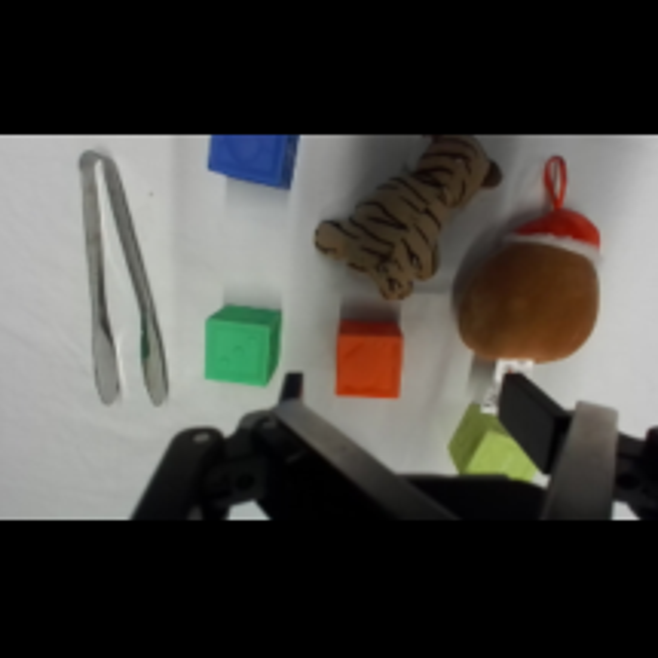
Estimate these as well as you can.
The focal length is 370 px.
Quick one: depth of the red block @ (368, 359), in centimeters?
It's 31 cm away.
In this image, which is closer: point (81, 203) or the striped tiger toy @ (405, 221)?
That would be the striped tiger toy @ (405, 221).
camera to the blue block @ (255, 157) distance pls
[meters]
The camera is 0.28 m from the blue block @ (255, 157).
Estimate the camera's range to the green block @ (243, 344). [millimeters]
Somewhere near 314 mm.
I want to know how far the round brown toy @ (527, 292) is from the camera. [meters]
Somewhere near 0.28 m.
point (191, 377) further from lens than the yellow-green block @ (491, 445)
yep
